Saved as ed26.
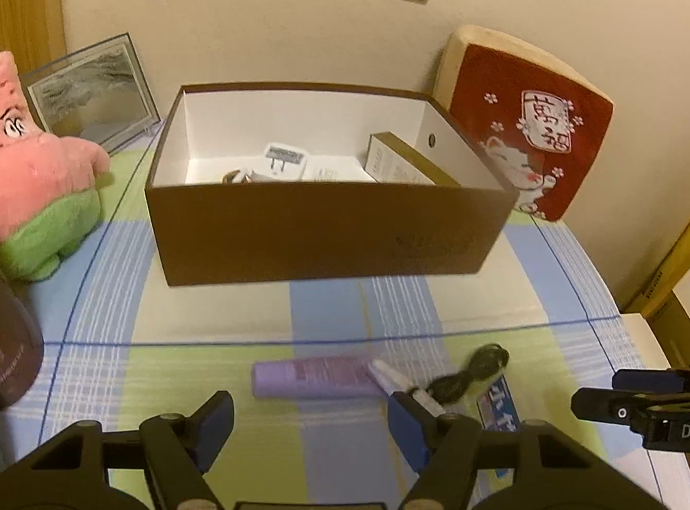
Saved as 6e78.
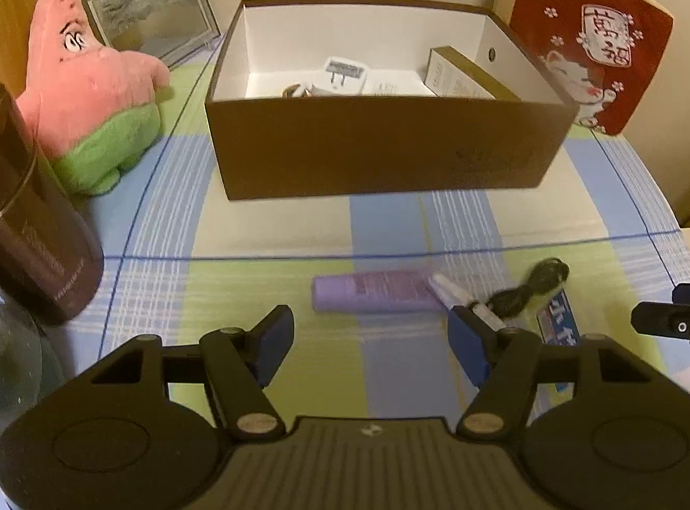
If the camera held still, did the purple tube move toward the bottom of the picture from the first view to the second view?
no
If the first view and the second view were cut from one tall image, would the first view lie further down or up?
up
